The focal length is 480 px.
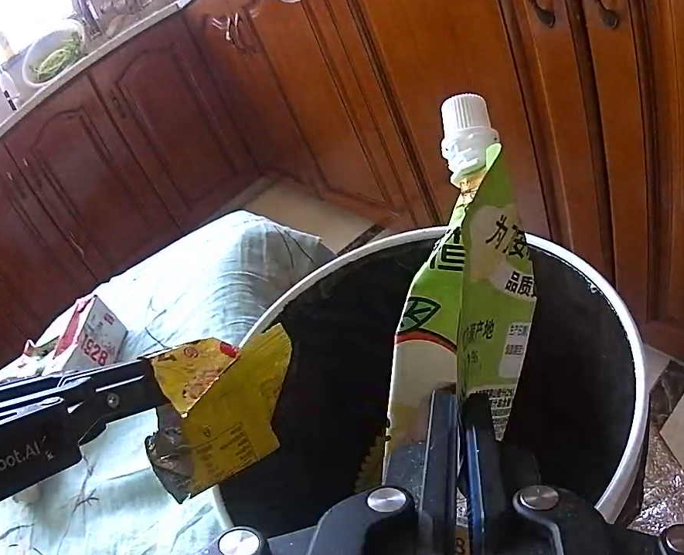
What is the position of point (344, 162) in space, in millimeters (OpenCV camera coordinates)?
(0, -263, 1077)

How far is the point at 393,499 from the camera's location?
0.257 ft

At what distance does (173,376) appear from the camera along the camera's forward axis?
0.165m

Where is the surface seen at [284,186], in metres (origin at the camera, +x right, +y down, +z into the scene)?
(-0.205, -0.309, 1.612)

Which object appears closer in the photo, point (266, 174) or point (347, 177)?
point (347, 177)

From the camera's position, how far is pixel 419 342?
0.427 feet

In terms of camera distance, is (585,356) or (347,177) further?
(347,177)

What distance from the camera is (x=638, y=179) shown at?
44.7cm

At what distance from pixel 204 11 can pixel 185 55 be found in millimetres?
252

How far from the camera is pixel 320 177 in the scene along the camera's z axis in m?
1.276

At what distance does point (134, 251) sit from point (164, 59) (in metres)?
0.649

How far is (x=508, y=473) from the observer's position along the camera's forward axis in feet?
0.282

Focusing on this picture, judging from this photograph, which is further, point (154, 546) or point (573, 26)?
point (573, 26)

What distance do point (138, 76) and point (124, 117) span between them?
0.140 m

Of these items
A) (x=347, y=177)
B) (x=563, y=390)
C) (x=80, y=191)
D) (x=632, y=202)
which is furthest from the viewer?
(x=80, y=191)

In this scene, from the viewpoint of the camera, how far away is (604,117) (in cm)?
43.5

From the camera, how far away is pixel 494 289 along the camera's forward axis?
12.7 centimetres

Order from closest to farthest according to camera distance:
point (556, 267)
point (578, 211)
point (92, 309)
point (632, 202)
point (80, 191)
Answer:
1. point (556, 267)
2. point (92, 309)
3. point (632, 202)
4. point (578, 211)
5. point (80, 191)

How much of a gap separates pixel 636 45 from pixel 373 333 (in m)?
0.360

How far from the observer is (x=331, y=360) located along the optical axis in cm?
28.8

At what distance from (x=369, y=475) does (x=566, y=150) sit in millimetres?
437

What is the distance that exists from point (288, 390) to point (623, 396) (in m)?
0.178

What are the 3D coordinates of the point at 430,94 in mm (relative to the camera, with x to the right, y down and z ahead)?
(123, -272, 662)
